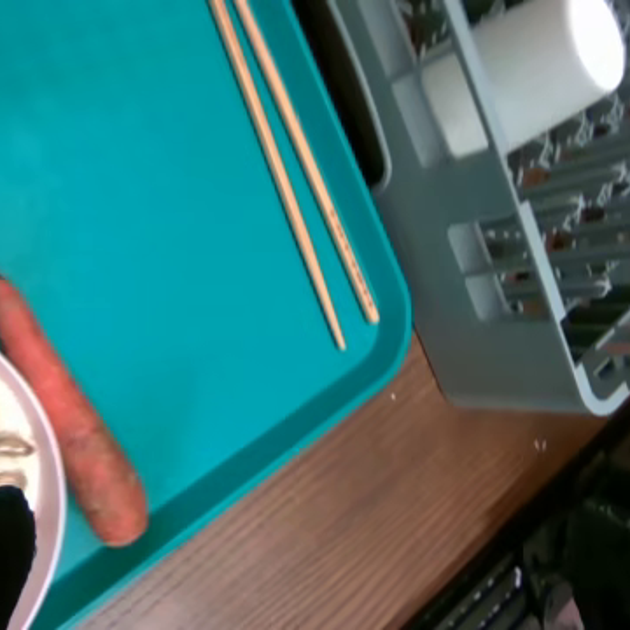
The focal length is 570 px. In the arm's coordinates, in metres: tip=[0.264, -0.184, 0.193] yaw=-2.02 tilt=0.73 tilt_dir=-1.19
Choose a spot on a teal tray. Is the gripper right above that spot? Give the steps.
Teal tray: at (79, 181)
Spot straight below the gripper: (84, 411)
Offset right in the image ≈ -0.003 m
Offset up in the image ≈ 0.107 m
Image right, in the arm's axes = (cos(yaw), sin(yaw)) = (cos(-2.02), sin(-2.02)) = (-0.434, -0.901)
Image up, in the arm's axes = (-sin(yaw), cos(yaw)) = (0.901, -0.434)
Move = offset right · image right + offset up · image up = -0.003 · (-0.434, -0.901) + 0.107 · (0.901, -0.434) = (0.098, -0.044) m
Target = tip + move = (0.264, -0.184) + (0.098, -0.044) = (0.362, -0.228) m
Length of the move = √(0.098² + (-0.044)²) = 0.107 m
Lined up (within 0.02 m)? 0.107 ≥ 0.02, so no
